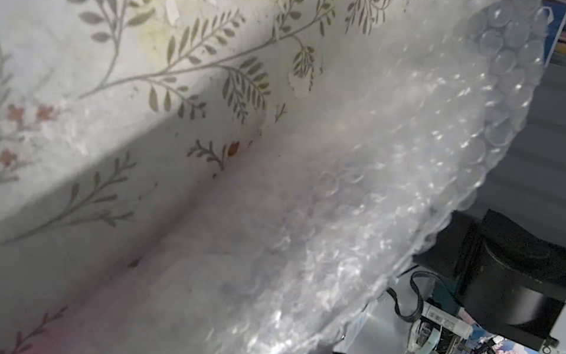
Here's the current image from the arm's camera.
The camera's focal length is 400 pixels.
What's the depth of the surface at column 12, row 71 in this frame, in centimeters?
8.8 cm from the camera.

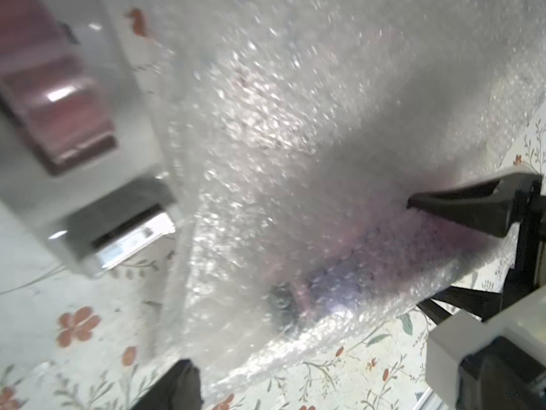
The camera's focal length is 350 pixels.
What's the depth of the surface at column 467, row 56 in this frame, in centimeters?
27.4 cm from the camera.

